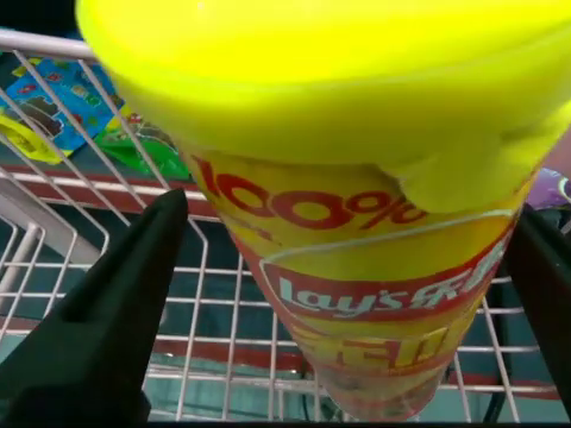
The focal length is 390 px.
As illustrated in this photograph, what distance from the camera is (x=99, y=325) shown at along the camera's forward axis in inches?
3.10

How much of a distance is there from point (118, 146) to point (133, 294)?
0.316 meters

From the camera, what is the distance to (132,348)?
0.087 meters

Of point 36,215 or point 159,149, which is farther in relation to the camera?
point 159,149

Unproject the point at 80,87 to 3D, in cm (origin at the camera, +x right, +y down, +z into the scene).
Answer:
(-21.5, -13.3, 42.3)

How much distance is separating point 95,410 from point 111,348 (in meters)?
0.011

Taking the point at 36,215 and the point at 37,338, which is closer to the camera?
the point at 37,338

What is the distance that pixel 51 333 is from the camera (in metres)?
0.077

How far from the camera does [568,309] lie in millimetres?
82

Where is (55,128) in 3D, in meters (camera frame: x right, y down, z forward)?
(-0.225, -0.083, 0.395)

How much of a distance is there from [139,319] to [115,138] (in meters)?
0.322

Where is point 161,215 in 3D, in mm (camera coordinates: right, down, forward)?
(-34, 1, 109)

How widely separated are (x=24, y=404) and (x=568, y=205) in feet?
1.398

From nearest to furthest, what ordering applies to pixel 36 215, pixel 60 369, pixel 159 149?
pixel 60 369
pixel 36 215
pixel 159 149

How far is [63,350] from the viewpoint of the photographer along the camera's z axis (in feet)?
0.241

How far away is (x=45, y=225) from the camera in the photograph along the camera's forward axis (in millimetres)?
311

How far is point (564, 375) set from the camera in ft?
0.275

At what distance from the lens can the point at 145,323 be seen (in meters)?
0.095

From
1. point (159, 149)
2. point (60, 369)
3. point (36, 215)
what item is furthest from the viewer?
point (159, 149)

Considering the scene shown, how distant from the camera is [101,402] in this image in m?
0.075
